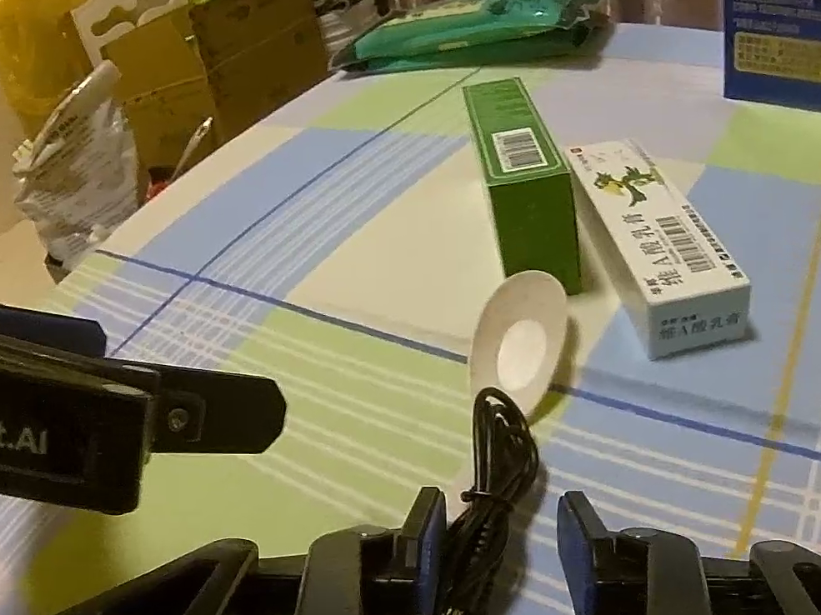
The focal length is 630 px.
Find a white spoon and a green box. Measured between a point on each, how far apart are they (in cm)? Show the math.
White spoon: at (518, 338), depth ~ 22.3 cm
Green box: at (528, 180), depth ~ 21.5 cm
Gap across the image ~ 5.6 cm
Depth gap = 22.3 - 21.5 = 0.8 cm
Distance = sqrt(gap across the image**2 + depth gap**2) = sqrt(5.6**2 + 0.8**2) = 5.7 cm
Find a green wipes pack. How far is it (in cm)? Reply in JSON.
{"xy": [513, 22], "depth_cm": 44.2}
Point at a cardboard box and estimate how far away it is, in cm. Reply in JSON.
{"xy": [680, 286], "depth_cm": 20.5}
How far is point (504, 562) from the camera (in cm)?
16.6
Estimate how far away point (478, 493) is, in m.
0.16
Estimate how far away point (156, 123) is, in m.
1.00
